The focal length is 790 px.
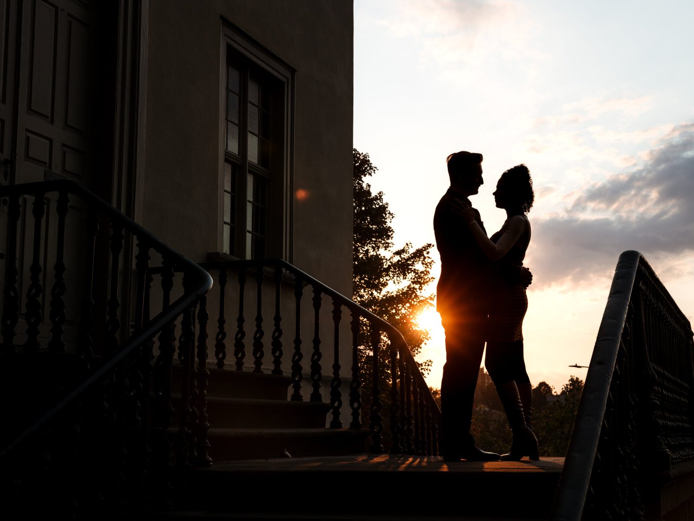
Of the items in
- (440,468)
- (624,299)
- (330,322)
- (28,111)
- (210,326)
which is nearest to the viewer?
(624,299)

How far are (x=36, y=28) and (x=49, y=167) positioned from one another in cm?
106

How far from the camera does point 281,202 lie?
8.96 metres

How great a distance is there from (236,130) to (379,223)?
878 inches

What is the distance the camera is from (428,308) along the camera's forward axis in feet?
101

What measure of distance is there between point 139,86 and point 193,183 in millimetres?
1092

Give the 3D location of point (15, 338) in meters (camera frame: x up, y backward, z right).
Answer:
(-0.54, -5.54, -2.30)

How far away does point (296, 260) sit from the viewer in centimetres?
909

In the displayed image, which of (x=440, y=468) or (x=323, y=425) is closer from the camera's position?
(x=440, y=468)

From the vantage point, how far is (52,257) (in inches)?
237

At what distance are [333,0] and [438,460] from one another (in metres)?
7.36

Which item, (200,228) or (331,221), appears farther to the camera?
(331,221)

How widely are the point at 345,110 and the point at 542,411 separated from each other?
43.3 meters

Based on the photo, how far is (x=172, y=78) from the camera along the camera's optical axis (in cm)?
726

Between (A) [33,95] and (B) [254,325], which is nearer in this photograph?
(A) [33,95]

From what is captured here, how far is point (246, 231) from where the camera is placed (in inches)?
330

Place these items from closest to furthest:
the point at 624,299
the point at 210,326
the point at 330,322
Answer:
the point at 624,299 → the point at 210,326 → the point at 330,322

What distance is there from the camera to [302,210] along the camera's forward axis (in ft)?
30.7

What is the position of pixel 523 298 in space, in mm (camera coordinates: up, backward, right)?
(-223, -4677, 1049)

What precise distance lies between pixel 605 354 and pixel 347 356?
281 inches

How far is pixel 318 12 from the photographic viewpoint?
10167 millimetres

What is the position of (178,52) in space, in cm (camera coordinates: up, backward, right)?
(193, -738, -156)

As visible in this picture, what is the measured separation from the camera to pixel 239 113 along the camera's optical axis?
339 inches
